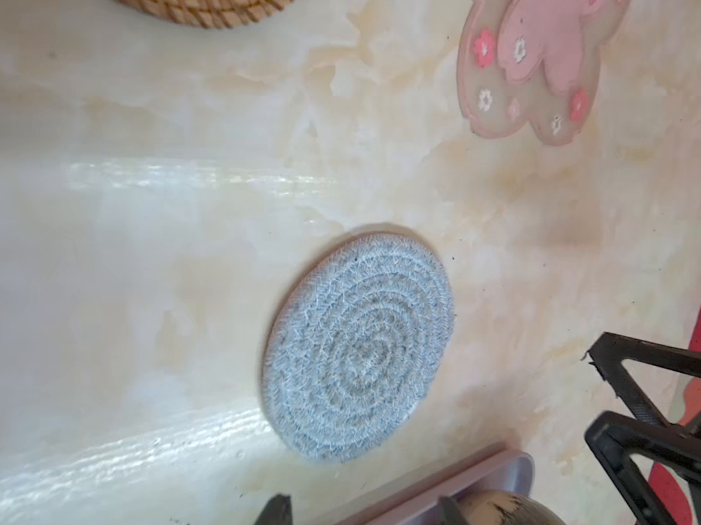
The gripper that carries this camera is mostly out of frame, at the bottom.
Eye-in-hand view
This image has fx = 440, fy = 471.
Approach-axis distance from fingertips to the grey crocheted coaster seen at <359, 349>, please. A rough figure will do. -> The fingertips would draw level with the grey crocheted coaster seen at <359, 349> after a forward move of 4 in.
